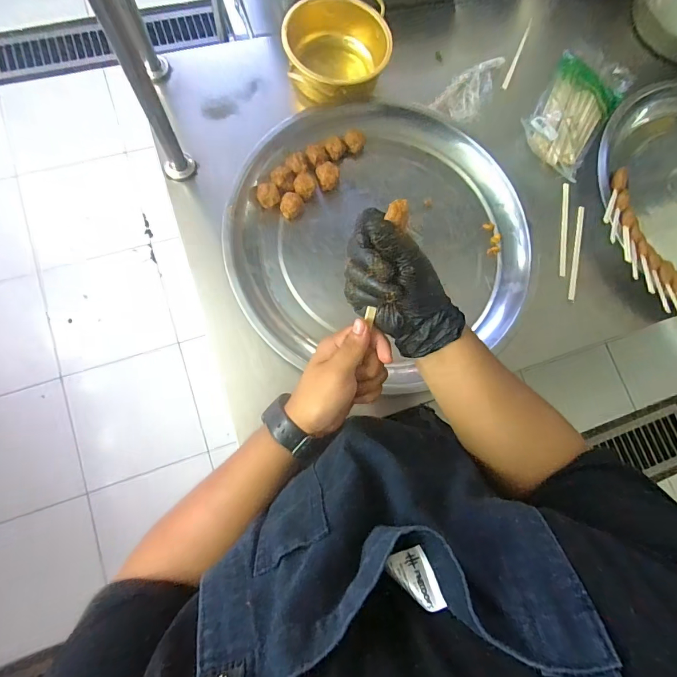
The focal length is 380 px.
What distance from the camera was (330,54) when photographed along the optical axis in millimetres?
706

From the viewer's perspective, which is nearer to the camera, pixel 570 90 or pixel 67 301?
pixel 570 90

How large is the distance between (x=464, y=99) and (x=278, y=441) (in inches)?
27.51

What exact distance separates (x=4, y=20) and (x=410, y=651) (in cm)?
247.5

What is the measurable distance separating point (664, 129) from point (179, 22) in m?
1.29

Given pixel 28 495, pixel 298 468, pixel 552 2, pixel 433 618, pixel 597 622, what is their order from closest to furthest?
1. pixel 597 622
2. pixel 433 618
3. pixel 298 468
4. pixel 552 2
5. pixel 28 495

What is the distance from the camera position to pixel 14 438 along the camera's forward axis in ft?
4.40

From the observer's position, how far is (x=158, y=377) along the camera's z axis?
1426 millimetres

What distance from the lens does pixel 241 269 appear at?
570 millimetres

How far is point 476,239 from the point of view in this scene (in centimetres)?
65.5

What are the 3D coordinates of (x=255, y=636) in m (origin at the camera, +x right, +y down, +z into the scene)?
(-0.043, 0.157, 0.202)

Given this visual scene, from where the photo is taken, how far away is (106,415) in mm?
1379

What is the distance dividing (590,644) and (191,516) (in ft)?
1.00

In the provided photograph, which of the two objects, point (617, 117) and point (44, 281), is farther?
point (44, 281)

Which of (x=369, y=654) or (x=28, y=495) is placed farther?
(x=28, y=495)

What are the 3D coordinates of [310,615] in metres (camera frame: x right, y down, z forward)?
(-0.015, 0.146, 0.203)

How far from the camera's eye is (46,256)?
54.32 inches

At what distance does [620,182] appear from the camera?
68.0cm

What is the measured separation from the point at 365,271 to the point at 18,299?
60.90 inches

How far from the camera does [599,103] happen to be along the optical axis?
747 mm

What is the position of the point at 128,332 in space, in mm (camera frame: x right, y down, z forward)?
(-780, -22, 1433)

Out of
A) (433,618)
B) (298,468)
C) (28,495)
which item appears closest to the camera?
(433,618)

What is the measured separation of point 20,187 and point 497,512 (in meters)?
1.95
